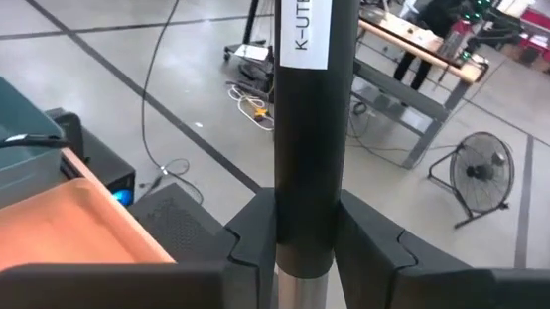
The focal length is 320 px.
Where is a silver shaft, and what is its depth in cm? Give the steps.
Location: (300, 292)
Opposite edges: (279, 296), (326, 296)
Span in the image = 326 - 279 = 47 px
Physical span ≈ 1.5 cm
Depth = focal length × physical span / span in the image = 320 × 1.5 / 47 = 10.2 cm
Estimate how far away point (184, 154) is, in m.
1.97
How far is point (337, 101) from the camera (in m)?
0.08
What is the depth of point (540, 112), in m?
4.42
